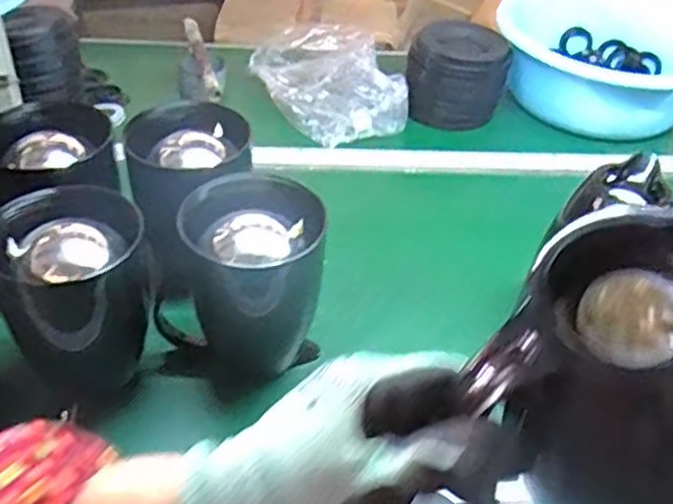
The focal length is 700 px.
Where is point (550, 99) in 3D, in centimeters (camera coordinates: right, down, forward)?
(34.8, -24.9, 114.0)

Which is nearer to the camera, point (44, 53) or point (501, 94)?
point (44, 53)

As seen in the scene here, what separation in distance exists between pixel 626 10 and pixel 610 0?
0.116ft

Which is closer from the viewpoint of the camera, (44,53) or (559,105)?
(44,53)

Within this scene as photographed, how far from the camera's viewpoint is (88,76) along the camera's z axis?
1095 mm

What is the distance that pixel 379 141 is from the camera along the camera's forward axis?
106.1 cm

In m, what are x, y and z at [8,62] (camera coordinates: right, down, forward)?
(-0.417, -0.241, 0.893)

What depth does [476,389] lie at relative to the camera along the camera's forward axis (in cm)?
27.4

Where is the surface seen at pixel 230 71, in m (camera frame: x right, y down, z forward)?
(-0.175, -0.297, 1.157)

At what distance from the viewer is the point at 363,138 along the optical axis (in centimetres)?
105.2

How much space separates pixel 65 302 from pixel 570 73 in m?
0.868

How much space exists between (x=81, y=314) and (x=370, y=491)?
44.7 centimetres

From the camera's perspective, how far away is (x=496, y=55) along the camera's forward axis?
3.630 feet

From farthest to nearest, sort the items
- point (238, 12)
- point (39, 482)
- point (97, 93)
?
point (238, 12) > point (97, 93) > point (39, 482)

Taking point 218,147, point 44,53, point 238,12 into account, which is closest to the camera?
point 218,147

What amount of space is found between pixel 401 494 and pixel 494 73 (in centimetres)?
95.3

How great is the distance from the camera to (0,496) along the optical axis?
0.862ft

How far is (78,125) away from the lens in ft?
2.635

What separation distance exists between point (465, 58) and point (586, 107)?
0.220 m

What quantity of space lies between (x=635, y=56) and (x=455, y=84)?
409 millimetres

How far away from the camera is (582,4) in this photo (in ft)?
4.306

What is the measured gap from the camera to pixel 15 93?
0.935 m
